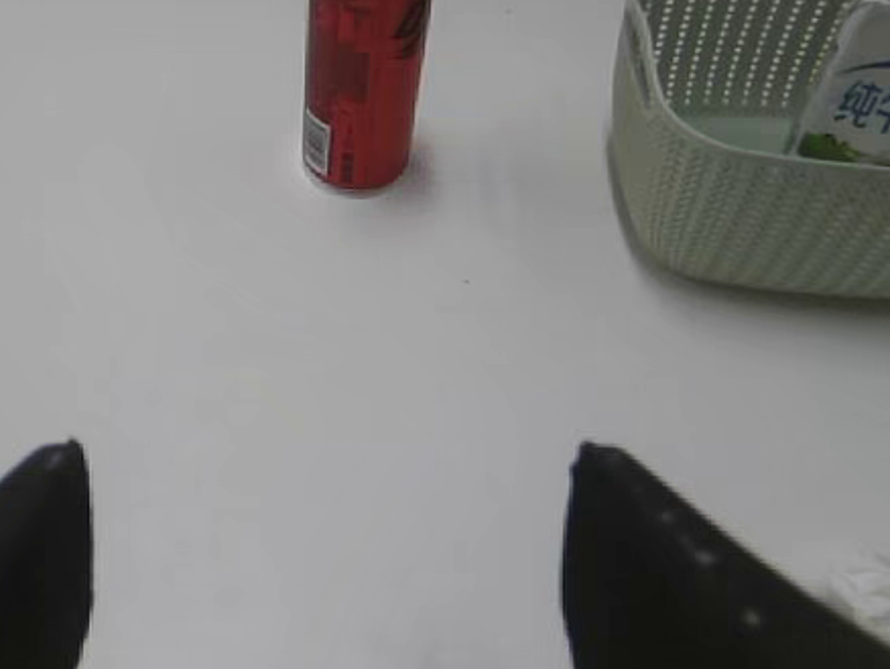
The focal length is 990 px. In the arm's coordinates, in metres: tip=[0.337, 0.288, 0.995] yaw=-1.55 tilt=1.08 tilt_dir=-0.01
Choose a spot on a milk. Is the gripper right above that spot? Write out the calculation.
Milk: at (884, 98)
Spot straight below the gripper: below the image
Offset right in the image ~ 0.269 m
Offset up in the image ~ 0.306 m
Image right, in the arm's axes = (cos(yaw), sin(yaw)) = (cos(-1.55), sin(-1.55)) = (0.021, -1.000)
Image up, in the arm's axes = (-sin(yaw), cos(yaw)) = (1.000, 0.021)
Move = offset right * image right + offset up * image up = 0.269 * (0.021, -1.000) + 0.306 * (1.000, 0.021) = (0.312, -0.263) m
Goal = tip + move = (0.337, 0.288) + (0.312, -0.263) = (0.649, 0.025) m
Distance to move = sqrt(0.312**2 + (-0.263)**2) = 0.408 m
Lined up (within 0.02 m)? 0.408 >= 0.02, so no
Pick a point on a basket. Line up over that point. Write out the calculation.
Basket: at (752, 210)
Spot straight below the gripper: below the image
Offset right in the image ~ 0.192 m
Offset up in the image ~ 0.238 m
Image right, in the arm's axes = (cos(yaw), sin(yaw)) = (cos(-1.55), sin(-1.55)) = (0.021, -1.000)
Image up, in the arm's axes = (-sin(yaw), cos(yaw)) = (1.000, 0.021)
Move = offset right * image right + offset up * image up = 0.192 * (0.021, -1.000) + 0.238 * (1.000, 0.021) = (0.242, -0.187) m
Goal = tip + move = (0.337, 0.288) + (0.242, -0.187) = (0.579, 0.101) m
Distance to move = sqrt(0.242**2 + (-0.187)**2) = 0.306 m
Lined up before the move (within 0.02 m)? 0.306 >= 0.02, so no
